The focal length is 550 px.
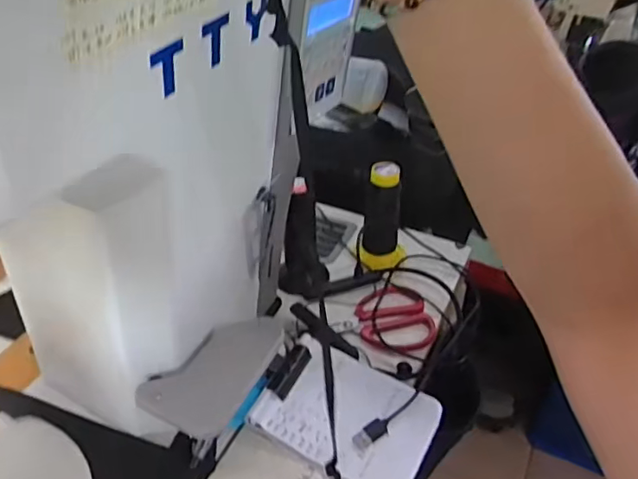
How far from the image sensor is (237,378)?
0.406m

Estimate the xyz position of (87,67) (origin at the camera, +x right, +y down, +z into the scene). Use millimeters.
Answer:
(-87, -64, 206)

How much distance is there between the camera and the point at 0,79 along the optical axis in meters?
0.175

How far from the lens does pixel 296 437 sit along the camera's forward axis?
0.473 meters

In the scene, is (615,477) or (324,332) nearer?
(615,477)

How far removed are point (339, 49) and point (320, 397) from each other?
0.303 metres

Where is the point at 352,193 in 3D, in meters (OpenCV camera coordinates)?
(0.046, -0.064, 0.760)

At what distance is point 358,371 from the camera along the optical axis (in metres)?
0.523

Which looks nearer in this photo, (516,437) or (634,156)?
(634,156)

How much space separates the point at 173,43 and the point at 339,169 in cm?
54.1

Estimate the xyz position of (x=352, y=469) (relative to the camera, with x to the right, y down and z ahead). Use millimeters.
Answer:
(27, 189, 452)

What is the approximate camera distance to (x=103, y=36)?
20.7cm

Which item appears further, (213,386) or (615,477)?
(213,386)

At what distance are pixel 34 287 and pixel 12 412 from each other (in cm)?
15.8

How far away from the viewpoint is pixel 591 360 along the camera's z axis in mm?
267

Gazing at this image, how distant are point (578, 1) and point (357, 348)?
72.0 cm

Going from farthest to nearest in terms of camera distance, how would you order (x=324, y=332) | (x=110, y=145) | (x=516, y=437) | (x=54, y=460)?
(x=516, y=437) → (x=324, y=332) → (x=54, y=460) → (x=110, y=145)

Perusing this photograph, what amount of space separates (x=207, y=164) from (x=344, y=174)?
462 millimetres

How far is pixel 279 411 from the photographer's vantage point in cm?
49.3

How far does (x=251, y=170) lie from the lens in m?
0.385

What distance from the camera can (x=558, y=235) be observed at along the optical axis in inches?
10.15

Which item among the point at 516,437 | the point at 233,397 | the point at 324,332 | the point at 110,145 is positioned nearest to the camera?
the point at 110,145

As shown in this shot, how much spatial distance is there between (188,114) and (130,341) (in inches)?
6.91
